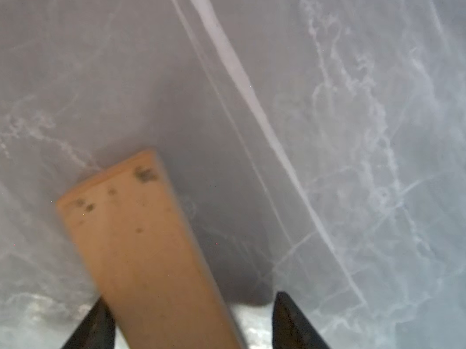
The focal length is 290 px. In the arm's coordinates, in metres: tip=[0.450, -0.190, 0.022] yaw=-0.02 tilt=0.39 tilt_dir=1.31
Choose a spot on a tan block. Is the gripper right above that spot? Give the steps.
Tan block: at (139, 238)
Spot straight below the gripper: (196, 308)
Error right in the picture ≈ -0.017 m
Error up in the picture ≈ 0.028 m
Picture right, in the arm's axes = (cos(yaw), sin(yaw)) = (cos(-0.02), sin(-0.02)) = (1.000, -0.020)
Picture up, in the arm's axes = (-sin(yaw), cos(yaw)) = (0.020, 1.000)
Move = error right * picture right + error up * picture up = -0.017 * (1.000, -0.020) + 0.028 * (0.020, 1.000) = (-0.016, 0.028) m
Target = tip + move = (0.450, -0.190) + (-0.016, 0.028) = (0.434, -0.162) m
Length of the move = sqrt((-0.016)^2 + 0.028^2) = 0.032 m
Lined up (within 0.02 m)? 0.032 >= 0.02, so no
